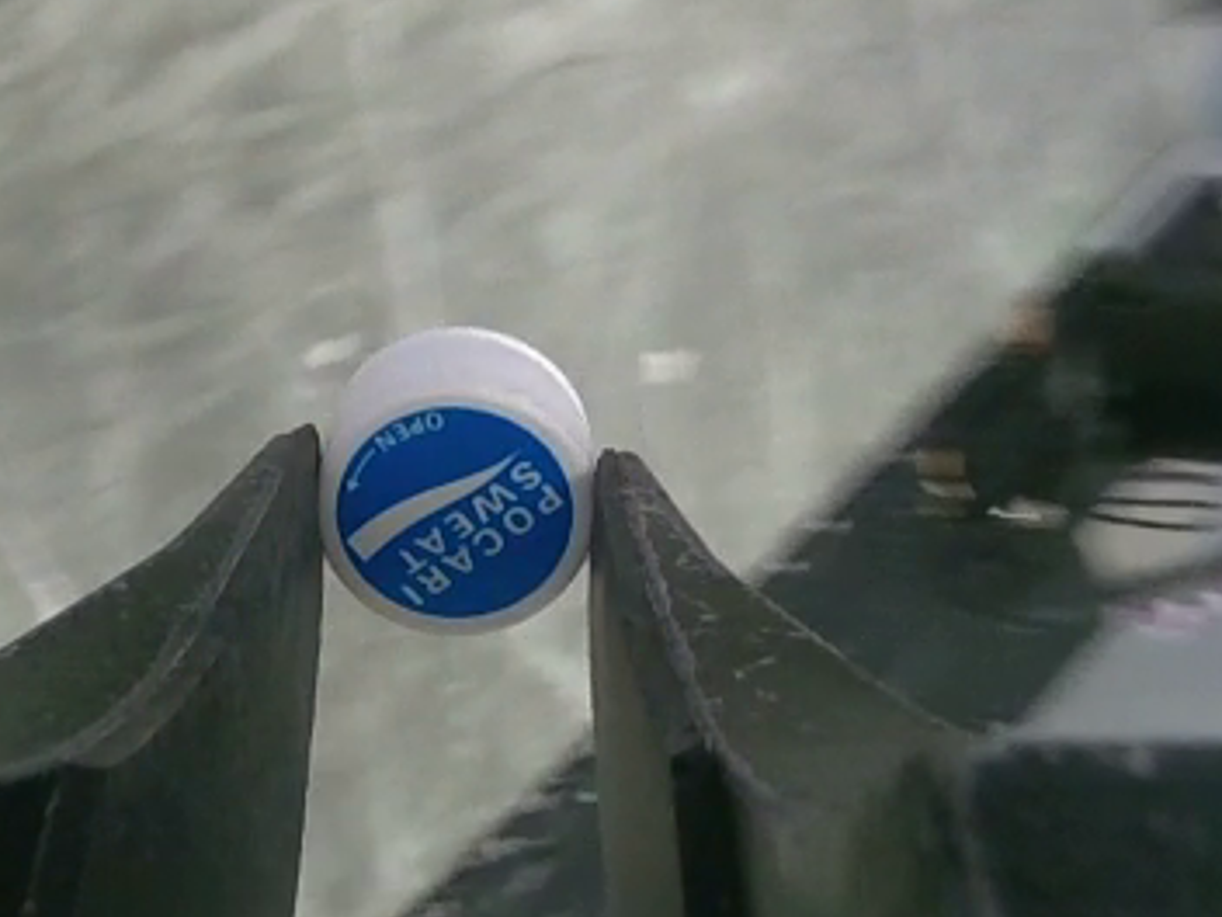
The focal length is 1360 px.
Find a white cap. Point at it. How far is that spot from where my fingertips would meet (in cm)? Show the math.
Where the fingertips would meet: pixel (469, 476), depth ≈ 14.9 cm
White cap: pixel (453, 477), depth ≈ 13.7 cm
Ahead = object depth − fingertip depth = 13.7 − 14.9 = -1.2 cm
Right of the fingertips ≈ -0.1 cm
Down from the fingertips ≈ -0.1 cm
Distance = √(ahead² + right² + down²) = √((-1.2)² + (-0.1)² + (-0.1)²) = 1.2 cm
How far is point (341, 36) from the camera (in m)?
0.336
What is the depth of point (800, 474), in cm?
42.3
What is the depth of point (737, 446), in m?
0.409
